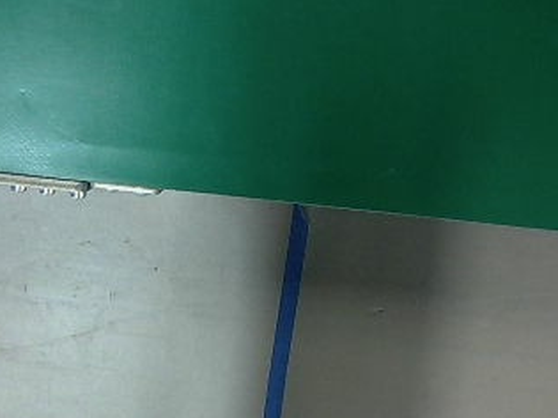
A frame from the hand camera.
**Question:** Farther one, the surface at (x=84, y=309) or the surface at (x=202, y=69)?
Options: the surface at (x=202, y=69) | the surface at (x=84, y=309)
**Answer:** the surface at (x=84, y=309)

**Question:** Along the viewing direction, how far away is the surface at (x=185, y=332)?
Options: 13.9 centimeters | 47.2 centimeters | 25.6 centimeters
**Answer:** 47.2 centimeters

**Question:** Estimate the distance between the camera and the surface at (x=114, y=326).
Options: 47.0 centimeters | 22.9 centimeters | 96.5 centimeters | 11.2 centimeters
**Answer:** 47.0 centimeters

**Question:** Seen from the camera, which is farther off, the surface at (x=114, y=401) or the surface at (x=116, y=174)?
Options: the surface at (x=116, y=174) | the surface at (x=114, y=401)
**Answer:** the surface at (x=114, y=401)

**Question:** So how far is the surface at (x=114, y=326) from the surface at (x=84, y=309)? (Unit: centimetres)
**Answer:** 2.0 centimeters

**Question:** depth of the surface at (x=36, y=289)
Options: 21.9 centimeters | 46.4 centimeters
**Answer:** 46.4 centimeters

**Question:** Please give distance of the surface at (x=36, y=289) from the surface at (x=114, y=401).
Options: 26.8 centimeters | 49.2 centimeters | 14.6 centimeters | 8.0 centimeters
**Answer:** 8.0 centimeters

